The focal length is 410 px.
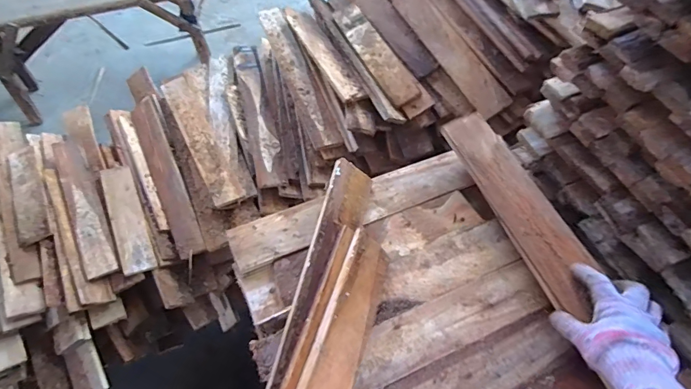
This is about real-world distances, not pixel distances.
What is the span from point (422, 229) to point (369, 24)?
0.692 meters

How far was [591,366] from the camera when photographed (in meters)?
0.474

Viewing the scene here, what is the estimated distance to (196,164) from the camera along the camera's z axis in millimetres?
1027

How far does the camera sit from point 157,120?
112.3 centimetres

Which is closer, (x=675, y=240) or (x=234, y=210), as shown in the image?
(x=675, y=240)

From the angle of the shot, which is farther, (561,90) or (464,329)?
(561,90)

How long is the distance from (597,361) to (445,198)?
11.66 inches

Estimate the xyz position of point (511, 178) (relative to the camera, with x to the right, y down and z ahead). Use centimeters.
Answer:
(24.9, -2.5, 63.9)

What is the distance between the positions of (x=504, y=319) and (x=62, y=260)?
933mm

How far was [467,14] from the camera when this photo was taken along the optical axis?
3.276 feet

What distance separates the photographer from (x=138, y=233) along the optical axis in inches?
37.97

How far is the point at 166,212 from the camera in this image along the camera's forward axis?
1.007 m

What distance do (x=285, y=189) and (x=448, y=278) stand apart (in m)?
0.517

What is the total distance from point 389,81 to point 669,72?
23.14 inches

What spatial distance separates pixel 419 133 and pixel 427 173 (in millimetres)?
338

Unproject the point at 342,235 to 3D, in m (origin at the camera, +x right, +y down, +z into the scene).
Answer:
(-0.006, 0.056, 0.563)

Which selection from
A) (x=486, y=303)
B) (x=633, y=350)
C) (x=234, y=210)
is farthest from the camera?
(x=234, y=210)

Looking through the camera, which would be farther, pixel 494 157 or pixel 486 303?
pixel 494 157

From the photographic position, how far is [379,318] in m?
0.559

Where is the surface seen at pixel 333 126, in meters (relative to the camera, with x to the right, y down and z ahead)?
(-0.030, -0.167, 1.014)

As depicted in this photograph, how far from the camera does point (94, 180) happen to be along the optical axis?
102.3cm

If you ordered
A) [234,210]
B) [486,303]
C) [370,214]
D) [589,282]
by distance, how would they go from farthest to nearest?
[234,210], [370,214], [486,303], [589,282]

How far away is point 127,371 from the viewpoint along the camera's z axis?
134.8 centimetres
